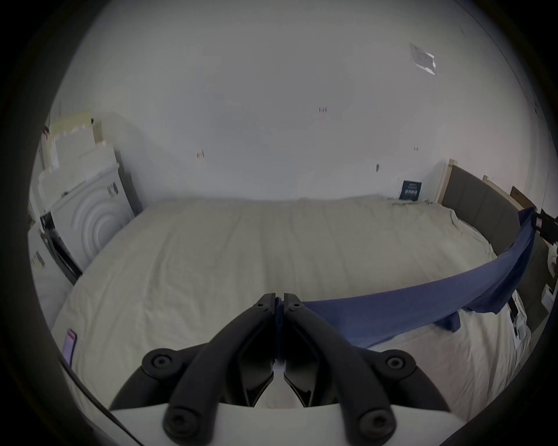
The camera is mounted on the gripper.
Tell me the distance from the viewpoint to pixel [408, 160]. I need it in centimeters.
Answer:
75 cm
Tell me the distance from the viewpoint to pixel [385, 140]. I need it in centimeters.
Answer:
71 cm
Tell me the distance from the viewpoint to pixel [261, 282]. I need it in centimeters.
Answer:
42 cm
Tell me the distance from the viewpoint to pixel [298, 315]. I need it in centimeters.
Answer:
8 cm
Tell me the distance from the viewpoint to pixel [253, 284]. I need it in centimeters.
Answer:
41 cm
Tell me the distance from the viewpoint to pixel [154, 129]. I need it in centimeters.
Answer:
67 cm
